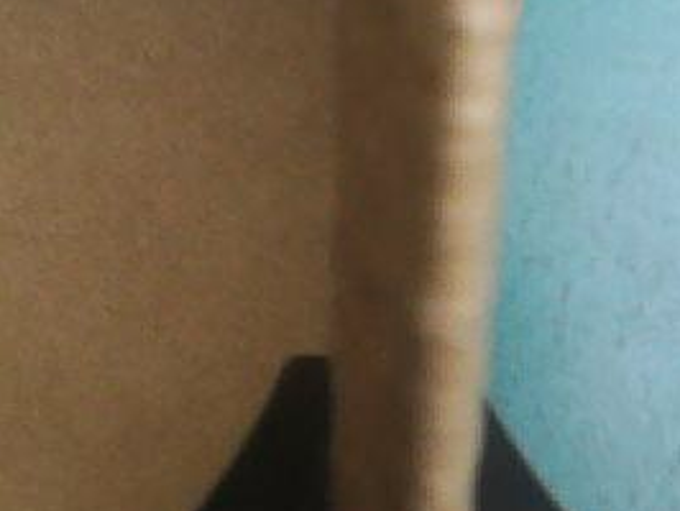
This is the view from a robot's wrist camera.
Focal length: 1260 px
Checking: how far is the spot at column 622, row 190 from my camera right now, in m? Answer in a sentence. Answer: The spot at column 622, row 190 sits 0.335 m from the camera.
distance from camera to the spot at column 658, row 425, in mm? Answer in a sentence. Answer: From the lens, the spot at column 658, row 425 is about 322 mm away.
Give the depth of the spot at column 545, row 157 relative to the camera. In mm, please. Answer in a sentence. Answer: The distance between the lens and the spot at column 545, row 157 is 339 mm.
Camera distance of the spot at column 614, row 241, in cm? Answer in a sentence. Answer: From the viewpoint of this photo, the spot at column 614, row 241 is 33.2 cm away.
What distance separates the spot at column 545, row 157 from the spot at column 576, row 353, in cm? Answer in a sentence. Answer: The straight-line distance between the spot at column 545, row 157 and the spot at column 576, row 353 is 5.3 cm.
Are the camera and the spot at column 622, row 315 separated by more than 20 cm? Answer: Yes.
